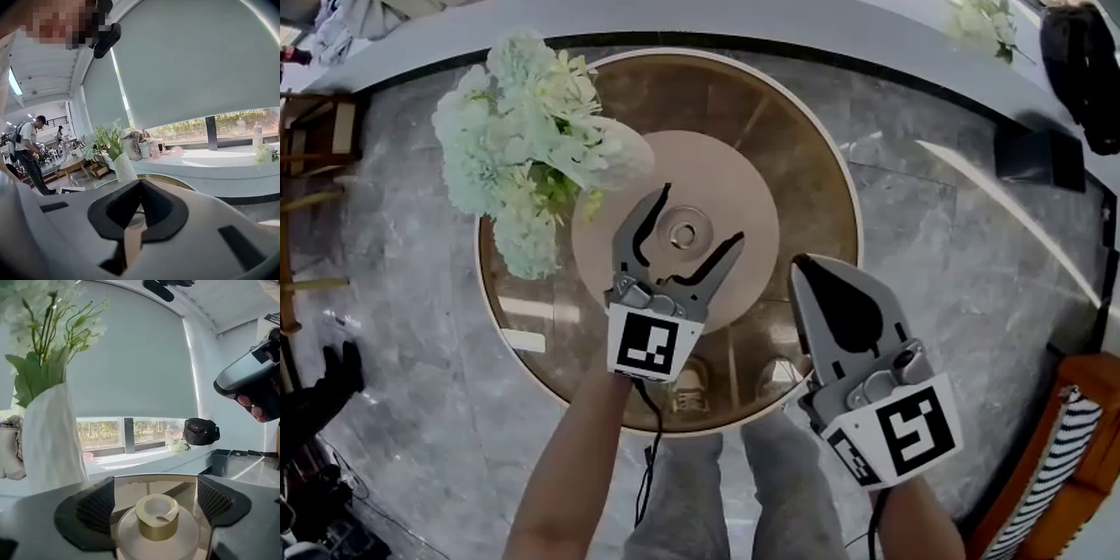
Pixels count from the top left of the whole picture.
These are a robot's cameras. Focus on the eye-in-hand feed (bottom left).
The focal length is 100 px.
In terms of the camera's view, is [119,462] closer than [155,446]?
Yes

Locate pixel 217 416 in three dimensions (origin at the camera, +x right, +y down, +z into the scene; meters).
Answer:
(1.022, -0.061, 1.072)

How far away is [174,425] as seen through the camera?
1206 mm

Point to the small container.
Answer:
(157,517)

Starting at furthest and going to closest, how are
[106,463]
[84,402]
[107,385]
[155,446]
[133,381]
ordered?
1. [155,446]
2. [133,381]
3. [107,385]
4. [84,402]
5. [106,463]

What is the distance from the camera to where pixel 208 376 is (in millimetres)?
1075

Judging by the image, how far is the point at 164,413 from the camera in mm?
917

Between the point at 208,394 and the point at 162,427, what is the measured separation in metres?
0.756

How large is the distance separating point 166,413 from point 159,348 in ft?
2.456

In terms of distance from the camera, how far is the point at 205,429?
2.622 ft

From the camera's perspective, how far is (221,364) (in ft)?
4.639

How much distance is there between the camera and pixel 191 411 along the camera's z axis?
1.107 metres

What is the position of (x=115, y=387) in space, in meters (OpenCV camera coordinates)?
(-0.186, -0.248, 0.755)

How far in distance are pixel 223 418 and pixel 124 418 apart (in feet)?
4.869

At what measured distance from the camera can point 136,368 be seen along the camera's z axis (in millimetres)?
842

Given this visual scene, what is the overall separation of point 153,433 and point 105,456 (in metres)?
0.546

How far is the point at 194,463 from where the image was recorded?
76.9 cm

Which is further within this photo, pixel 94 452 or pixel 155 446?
pixel 155 446
